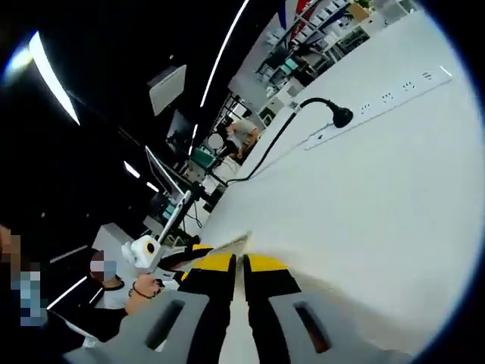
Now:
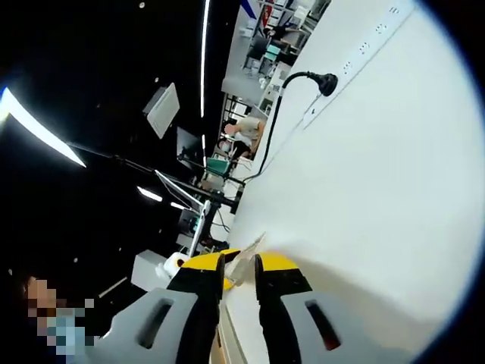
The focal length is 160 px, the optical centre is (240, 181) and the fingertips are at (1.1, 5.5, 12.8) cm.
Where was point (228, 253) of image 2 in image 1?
[201, 248]
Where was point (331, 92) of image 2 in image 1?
[343, 126]
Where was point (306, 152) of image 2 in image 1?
[305, 172]
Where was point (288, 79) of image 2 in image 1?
[307, 101]
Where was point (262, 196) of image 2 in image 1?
[247, 200]
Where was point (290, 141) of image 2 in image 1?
[289, 157]
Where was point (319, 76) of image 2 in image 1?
[337, 107]
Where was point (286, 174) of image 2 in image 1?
[278, 187]
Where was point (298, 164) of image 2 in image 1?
[294, 181]
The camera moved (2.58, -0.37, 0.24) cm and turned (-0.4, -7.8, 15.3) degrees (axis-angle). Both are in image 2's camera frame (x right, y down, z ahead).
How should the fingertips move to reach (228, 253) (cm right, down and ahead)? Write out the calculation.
Same point in image 1: (201, 248)
Lens distortion: too large to triangulate
Depth by eye ≈ 33.2 cm
Right of the camera ≈ -2.8 cm
Down from the camera ≈ 16.2 cm
From the fingertips = (right, down, depth) - fingertips = (-2.8, 16.2, 33.2) - (1.1, 5.5, 12.8) = (-3.9, 10.7, 20.4) cm
If I closed now, would that point be between the fingertips? no
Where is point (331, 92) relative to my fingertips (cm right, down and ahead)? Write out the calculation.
Same point in image 1: (343, 126)
Lens distortion: too large to triangulate
Depth by eye ≈ 17.0 cm
Right of the camera ≈ 12.5 cm
Down from the camera ≈ -12.2 cm
From the fingertips = (right, down, depth) - fingertips = (12.5, -12.2, 17.0) - (1.1, 5.5, 12.8) = (11.4, -17.7, 4.2) cm
If I closed now, would that point be between the fingertips? no
